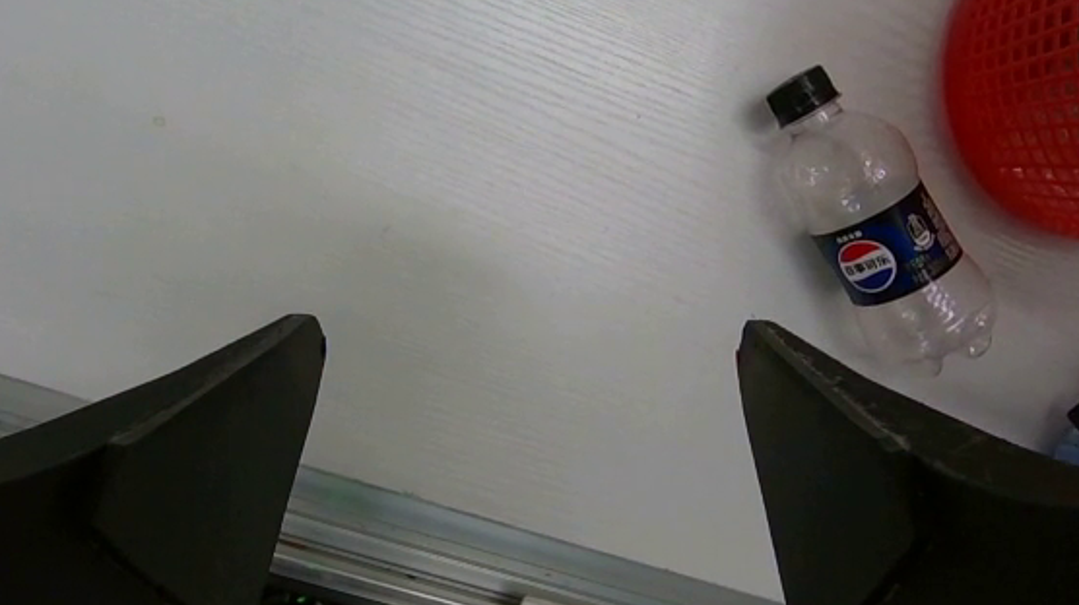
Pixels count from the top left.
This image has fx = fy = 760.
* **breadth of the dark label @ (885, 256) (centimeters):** 5.2
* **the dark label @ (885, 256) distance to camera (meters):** 0.343
